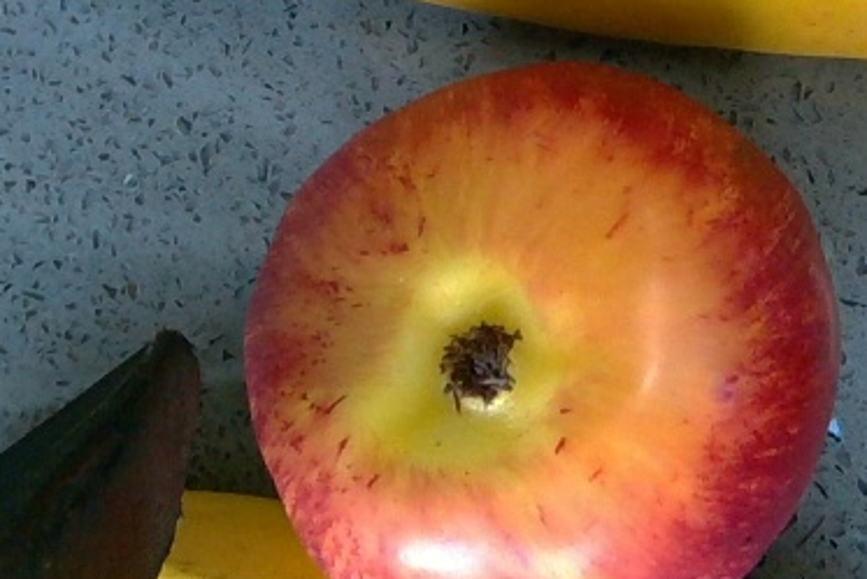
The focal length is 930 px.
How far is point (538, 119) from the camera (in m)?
0.099
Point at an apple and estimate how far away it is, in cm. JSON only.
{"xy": [540, 333], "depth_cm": 8.9}
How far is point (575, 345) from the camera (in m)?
0.088
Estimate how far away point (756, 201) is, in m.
0.097
